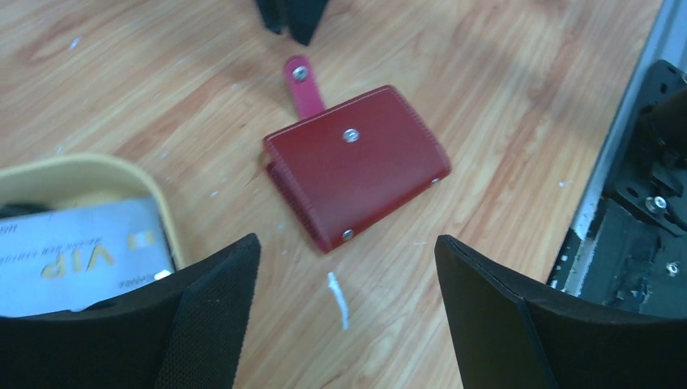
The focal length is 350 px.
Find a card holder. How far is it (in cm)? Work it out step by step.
Position in the image: (359, 157)
Endpoints: (288, 61), (389, 213)
Span in pixels = sqrt((389 - 288)**2 + (213 - 61)**2) = 182 px
Real span ~ 11.9 cm
Depth = focal length * real span / span in pixels = 350 * 11.9 / 182 = 22.9 cm
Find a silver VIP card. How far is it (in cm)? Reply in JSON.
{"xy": [82, 254], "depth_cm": 16.1}
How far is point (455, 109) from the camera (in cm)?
28.3
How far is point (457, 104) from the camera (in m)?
0.286
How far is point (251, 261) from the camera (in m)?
0.137
